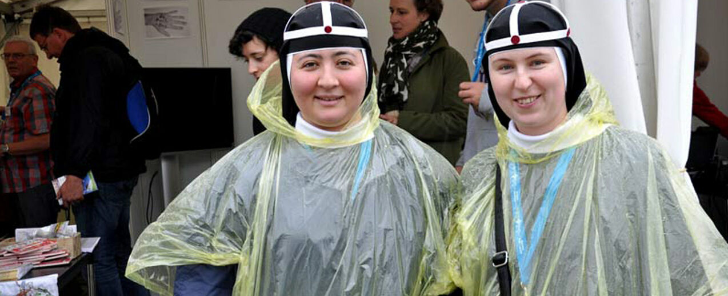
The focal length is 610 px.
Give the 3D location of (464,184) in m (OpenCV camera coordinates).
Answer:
(0.23, 0.08, 1.41)

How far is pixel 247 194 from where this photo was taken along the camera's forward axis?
131 cm

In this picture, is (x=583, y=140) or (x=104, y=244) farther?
(x=104, y=244)

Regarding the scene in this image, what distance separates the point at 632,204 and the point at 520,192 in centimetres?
21

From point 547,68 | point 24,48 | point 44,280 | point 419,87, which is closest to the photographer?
point 547,68

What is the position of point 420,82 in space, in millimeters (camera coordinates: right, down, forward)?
(241, -277, 2602)

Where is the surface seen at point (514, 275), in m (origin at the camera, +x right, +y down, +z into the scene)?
(0.30, 0.26, 1.23)

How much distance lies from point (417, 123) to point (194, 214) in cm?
133

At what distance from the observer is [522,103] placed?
122 centimetres

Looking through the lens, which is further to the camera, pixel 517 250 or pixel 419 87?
pixel 419 87

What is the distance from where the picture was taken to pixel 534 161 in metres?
1.26

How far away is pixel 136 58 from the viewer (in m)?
4.13

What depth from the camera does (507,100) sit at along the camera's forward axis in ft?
4.07

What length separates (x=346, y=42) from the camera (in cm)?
128

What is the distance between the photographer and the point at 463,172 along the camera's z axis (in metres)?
1.44

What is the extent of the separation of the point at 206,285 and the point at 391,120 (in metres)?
1.35

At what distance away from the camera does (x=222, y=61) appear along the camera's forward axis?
13.7 feet

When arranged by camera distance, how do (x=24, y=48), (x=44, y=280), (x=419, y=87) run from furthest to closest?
(x=24, y=48)
(x=419, y=87)
(x=44, y=280)

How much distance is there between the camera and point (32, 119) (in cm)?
336

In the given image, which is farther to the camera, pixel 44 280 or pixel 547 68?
pixel 44 280

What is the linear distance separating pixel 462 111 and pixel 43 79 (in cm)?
241

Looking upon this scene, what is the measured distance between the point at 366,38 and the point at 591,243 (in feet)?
2.06
